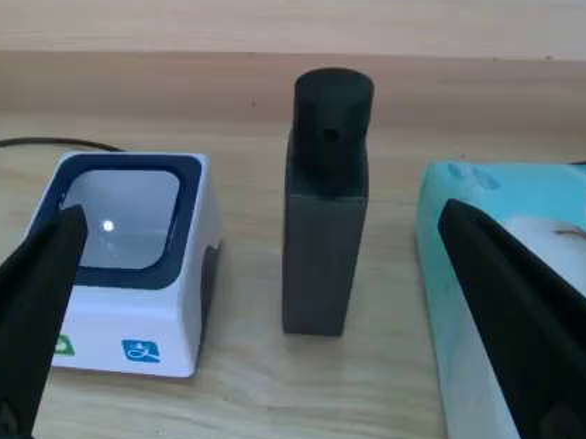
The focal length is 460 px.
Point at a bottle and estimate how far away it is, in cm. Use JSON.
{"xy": [326, 179], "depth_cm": 19.5}
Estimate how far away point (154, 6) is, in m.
0.51
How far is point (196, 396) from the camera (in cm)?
25.5
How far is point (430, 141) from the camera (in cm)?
42.4
